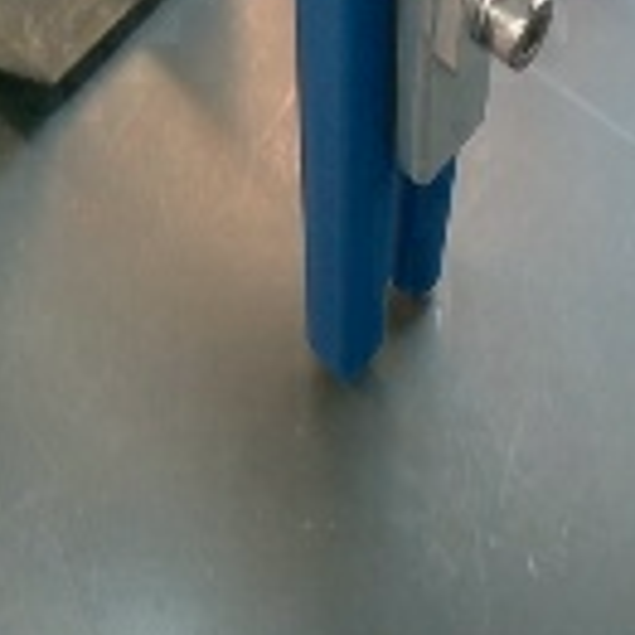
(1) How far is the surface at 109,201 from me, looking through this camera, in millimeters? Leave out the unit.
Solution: 211
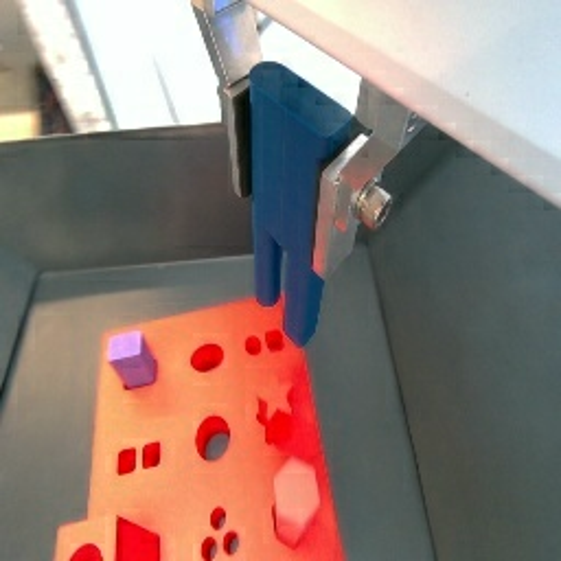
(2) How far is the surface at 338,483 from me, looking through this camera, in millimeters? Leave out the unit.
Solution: 375
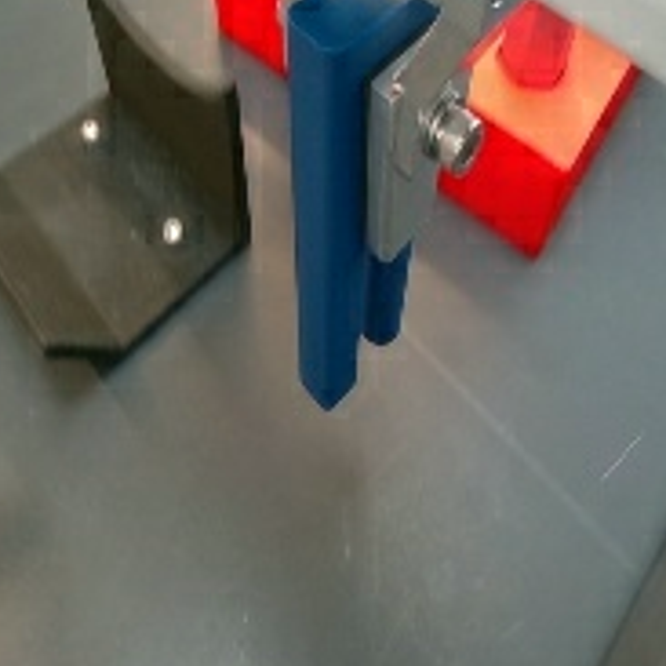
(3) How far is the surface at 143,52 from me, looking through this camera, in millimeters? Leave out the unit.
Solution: 269
